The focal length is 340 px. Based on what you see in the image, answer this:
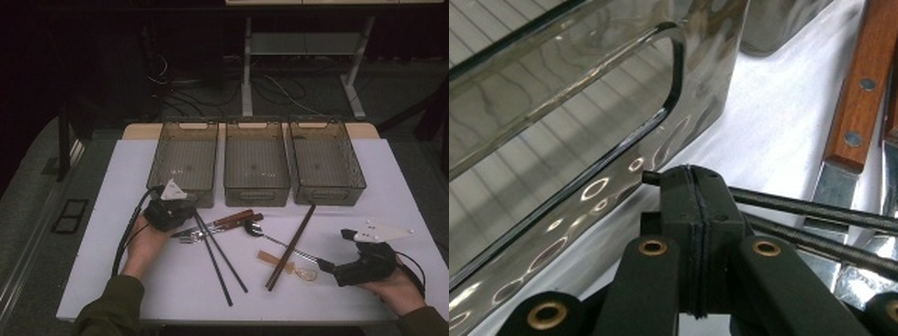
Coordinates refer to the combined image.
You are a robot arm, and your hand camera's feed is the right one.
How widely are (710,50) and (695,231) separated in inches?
2.03

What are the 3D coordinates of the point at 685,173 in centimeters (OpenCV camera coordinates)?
(0.4, 0.2, 10.0)

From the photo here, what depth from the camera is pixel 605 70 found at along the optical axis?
0.067m

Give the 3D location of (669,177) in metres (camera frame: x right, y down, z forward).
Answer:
(-0.001, 0.003, 0.100)

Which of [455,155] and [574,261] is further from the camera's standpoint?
[574,261]

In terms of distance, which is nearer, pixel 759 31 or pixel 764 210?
pixel 764 210

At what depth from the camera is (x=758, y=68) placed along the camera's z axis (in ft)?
0.498

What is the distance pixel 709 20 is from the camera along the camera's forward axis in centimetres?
8.4

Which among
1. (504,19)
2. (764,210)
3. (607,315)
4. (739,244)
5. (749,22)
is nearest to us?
(607,315)

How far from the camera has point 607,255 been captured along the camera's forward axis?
113mm

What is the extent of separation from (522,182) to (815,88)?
0.126 meters

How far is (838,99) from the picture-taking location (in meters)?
0.138

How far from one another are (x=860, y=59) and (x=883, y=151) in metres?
0.041

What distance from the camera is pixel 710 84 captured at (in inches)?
4.29

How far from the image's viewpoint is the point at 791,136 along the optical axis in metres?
0.135

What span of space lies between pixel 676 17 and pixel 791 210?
0.217 ft

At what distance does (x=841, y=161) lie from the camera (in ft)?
0.401
